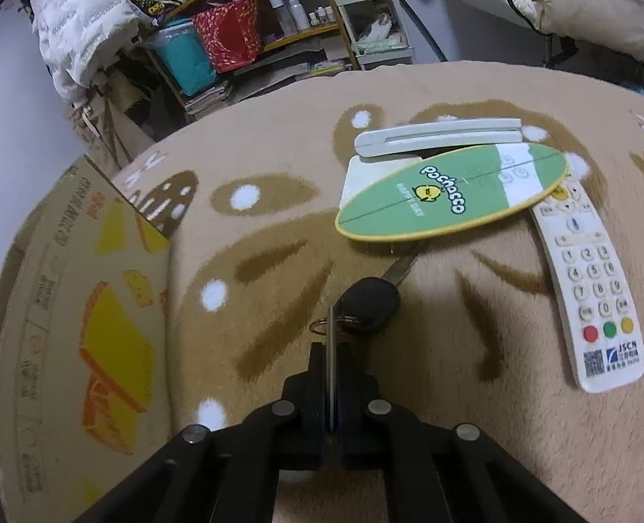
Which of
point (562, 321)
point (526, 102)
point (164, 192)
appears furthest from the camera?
point (164, 192)

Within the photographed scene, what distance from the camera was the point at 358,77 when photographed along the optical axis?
0.309 metres

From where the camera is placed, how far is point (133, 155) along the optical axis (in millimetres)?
965

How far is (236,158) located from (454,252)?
0.721ft

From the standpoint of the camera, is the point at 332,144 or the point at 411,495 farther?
the point at 332,144

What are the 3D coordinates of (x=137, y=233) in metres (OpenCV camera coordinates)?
(-0.133, -0.022, 0.175)

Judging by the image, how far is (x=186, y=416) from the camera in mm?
130

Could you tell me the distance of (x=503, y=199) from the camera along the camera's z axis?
115 millimetres

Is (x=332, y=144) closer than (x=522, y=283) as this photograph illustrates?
No

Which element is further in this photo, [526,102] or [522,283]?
[526,102]

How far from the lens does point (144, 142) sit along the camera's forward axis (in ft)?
3.111

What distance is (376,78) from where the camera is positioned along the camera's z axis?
0.294 m

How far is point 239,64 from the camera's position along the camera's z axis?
0.760m

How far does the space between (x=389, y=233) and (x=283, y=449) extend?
0.318 feet

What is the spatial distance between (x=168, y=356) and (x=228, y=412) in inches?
2.40

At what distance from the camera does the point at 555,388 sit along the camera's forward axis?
3.22 inches

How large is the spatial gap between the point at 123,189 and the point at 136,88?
90.1 centimetres

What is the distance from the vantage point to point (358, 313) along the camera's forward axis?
0.120m

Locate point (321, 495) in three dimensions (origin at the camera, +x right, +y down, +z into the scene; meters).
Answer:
(-0.001, 0.100, 0.092)

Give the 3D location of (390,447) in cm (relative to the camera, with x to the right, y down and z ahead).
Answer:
(1.7, 4.6, 5.9)

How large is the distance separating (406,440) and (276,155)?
0.236m

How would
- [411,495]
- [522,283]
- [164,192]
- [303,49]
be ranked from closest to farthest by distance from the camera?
[411,495]
[522,283]
[164,192]
[303,49]

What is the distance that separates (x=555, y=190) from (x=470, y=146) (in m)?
0.057
